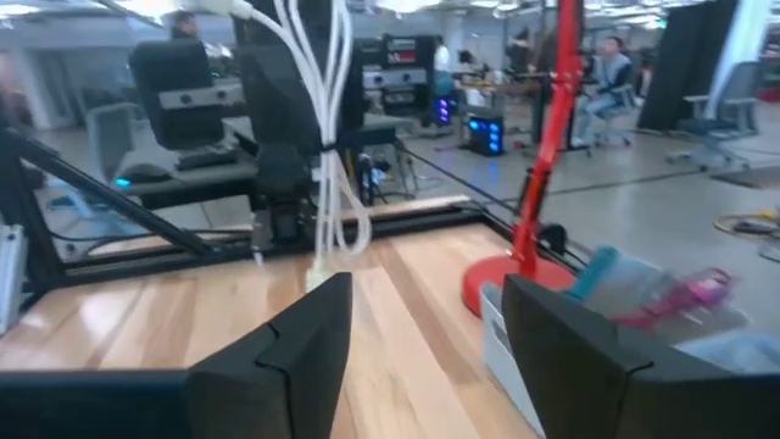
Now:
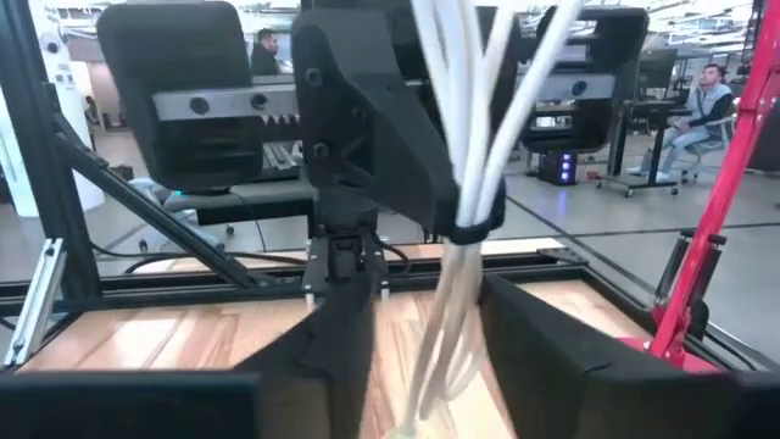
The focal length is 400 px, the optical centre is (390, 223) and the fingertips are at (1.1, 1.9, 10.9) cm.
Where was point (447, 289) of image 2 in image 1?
[327, 189]
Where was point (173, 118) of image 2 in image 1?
[171, 107]
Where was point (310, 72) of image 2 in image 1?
[251, 79]
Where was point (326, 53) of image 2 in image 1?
[259, 68]
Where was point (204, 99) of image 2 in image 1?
[188, 95]
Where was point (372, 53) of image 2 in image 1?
[282, 67]
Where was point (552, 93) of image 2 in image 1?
[390, 80]
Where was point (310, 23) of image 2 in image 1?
[249, 52]
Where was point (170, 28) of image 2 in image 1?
[167, 54]
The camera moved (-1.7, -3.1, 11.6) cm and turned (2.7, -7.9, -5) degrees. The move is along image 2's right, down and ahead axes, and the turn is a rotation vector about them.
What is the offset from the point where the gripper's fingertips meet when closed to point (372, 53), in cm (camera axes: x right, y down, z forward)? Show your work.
Same point in image 1: (282, 67)
Lens distortion: small
With the camera's turn undone = (282, 67) rotated by (-2.7, 7.9, 5) degrees = (353, 86)
Shift in y = 86 - 53 = 33 px
Pixels from centre = 86 - 223 = -137 px
Depth = (focal length · move down - pixels from centre · move ahead) / shift = (400 · (-3.1) - (-137) · 11.6) / 33 = (-1240 - (-1589.2)) / 33 = 349.2 / 33 = 10.6 cm
Right of the camera = (x - centre x) · depth / focal length = (372 - 390) · 10.6 / 400 = -0.5 cm
Down from the camera = (y - centre y) · depth / focal length = (53 - 223) · 10.6 / 400 = -4.5 cm
From the fingertips = (right, down, depth) - fingertips = (-0.5, -4.5, 10.6) - (1.1, 1.9, 10.9) = (-1.6, -6.4, -0.3) cm
Between the fingers? no
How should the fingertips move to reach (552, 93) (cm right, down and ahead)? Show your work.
Same point in image 1: (390, 80)
Lens distortion: small
With the camera's turn undone = (390, 80) rotated by (-2.7, 7.9, 5) degrees = (457, 102)
Shift in x = 457 - 552 = -95 px
Pixels from centre = 457 - 390 = 67 px
Depth = (focal length · move right - pixels from centre · move ahead) / shift = (400 · (-1.7) - 67 · 11.6) / (-95) = (-680 - 777.2) / (-95) = -1457.2 / (-95) = 15.3 cm
Right of the camera = (x - centre x) · depth / focal length = (552 - 390) · 15.3 / 400 = 6.2 cm
Down from the camera = (y - centre y) · depth / focal length = (93 - 223) · 15.3 / 400 = -5.0 cm
From the fingertips = (right, down, depth) - fingertips = (6.2, -5.0, 15.3) - (1.1, 1.9, 10.9) = (5.1, -6.9, 4.4) cm
Between the fingers? no
